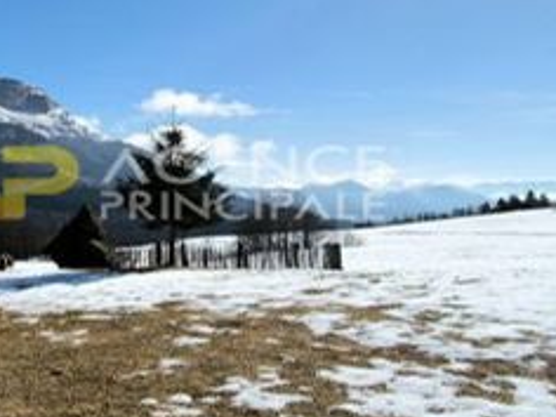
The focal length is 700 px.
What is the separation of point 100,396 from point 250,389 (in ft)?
4.88

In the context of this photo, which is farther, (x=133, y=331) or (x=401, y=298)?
(x=401, y=298)

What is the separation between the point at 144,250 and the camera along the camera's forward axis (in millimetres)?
27162

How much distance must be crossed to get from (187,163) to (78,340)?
15.4 meters

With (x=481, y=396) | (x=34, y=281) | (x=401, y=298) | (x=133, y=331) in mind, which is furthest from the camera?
(x=34, y=281)

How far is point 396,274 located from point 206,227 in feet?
29.2

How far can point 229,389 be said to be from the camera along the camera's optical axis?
6.95 m

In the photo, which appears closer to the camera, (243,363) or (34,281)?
(243,363)

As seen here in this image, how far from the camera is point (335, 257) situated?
24382 mm

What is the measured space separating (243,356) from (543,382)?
318cm

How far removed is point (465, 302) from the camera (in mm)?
13671

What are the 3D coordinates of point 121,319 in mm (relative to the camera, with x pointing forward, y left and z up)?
(11401, 2691, -1845)

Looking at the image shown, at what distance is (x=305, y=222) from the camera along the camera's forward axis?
44565mm

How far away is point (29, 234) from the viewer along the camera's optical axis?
165ft

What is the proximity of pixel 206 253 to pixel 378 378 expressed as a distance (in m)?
20.8

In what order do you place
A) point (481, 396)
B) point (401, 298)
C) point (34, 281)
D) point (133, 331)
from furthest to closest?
point (34, 281)
point (401, 298)
point (133, 331)
point (481, 396)

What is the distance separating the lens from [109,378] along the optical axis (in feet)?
23.8

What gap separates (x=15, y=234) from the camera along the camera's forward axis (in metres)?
47.7

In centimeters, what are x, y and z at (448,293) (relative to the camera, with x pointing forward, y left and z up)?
(1515, -329, -171)

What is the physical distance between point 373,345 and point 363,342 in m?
0.19

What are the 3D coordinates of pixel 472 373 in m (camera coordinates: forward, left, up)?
(8.00, -1.97, -1.75)

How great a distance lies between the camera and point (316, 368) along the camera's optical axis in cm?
805
